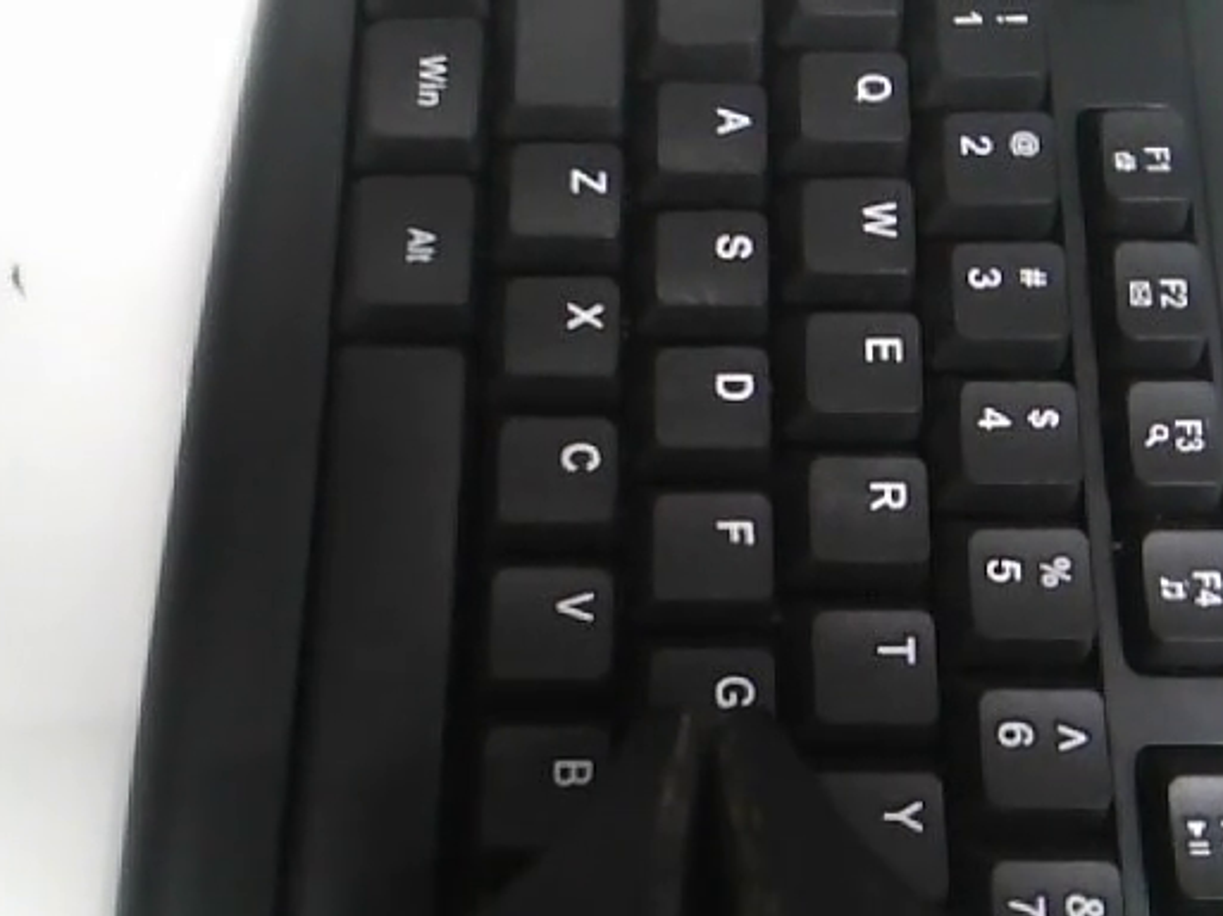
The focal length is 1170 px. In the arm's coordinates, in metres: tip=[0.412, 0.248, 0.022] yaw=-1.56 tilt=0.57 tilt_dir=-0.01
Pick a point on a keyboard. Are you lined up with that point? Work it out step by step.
Keyboard: pixel (816, 363)
Where the gripper would land: (699, 847)
Error right in the picture ~ 0.014 m
Error up in the picture ~ 0.059 m
Picture right, in the arm's axes = (cos(yaw), sin(yaw)) = (cos(-1.56), sin(-1.56)) = (0.011, -1.000)
Picture up, in the arm's axes = (-sin(yaw), cos(yaw)) = (1.000, 0.011)
Move = error right * picture right + error up * picture up = 0.014 * (0.011, -1.000) + 0.059 * (1.000, 0.011) = (0.059, -0.013) m
Goal = tip + move = (0.412, 0.248) + (0.059, -0.013) = (0.471, 0.235) m
Distance to move = sqrt(0.059**2 + (-0.013)**2) = 0.060 m
Lined up (within 0.02 m)? 0.060 >= 0.02, so no
